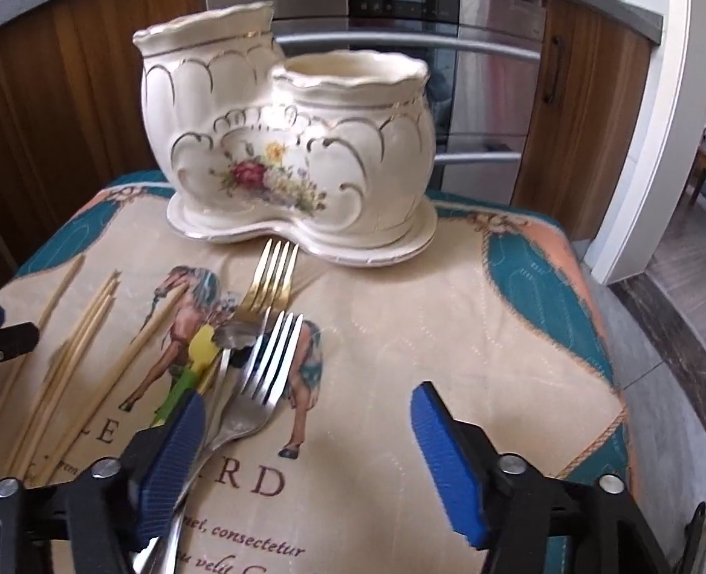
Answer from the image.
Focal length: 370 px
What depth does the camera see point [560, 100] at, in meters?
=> 0.626 m
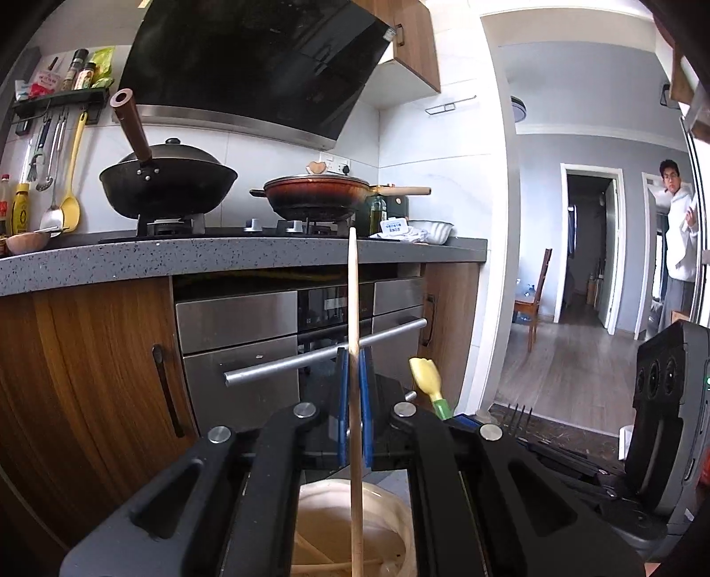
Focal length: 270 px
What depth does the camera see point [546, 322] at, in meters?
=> 2.773 m
